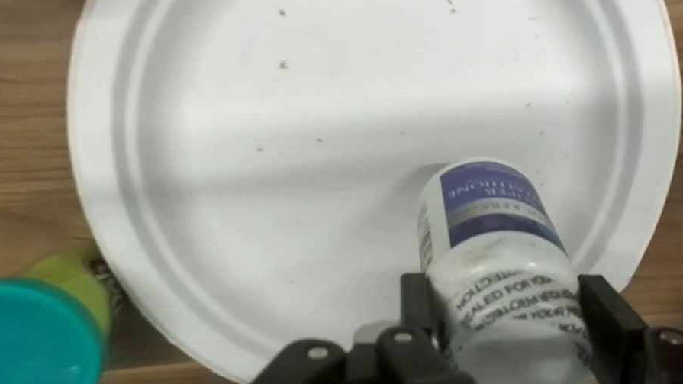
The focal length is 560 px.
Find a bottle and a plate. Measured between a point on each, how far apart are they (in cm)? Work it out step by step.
Bottle: at (501, 279), depth ≈ 14.3 cm
Plate: at (354, 91), depth ≈ 21.1 cm
Difference across the image ≈ 7.8 cm
Depth difference = 21.1 - 14.3 = 6.8 cm
Straight-line distance = √(difference across the image² + depth difference²) = √(7.8² + 6.8²) = 10.3 cm
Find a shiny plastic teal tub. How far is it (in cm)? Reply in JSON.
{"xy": [19, 347], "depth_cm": 18.3}
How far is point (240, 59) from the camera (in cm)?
20.2
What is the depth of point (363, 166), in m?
0.222
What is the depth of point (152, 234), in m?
0.212
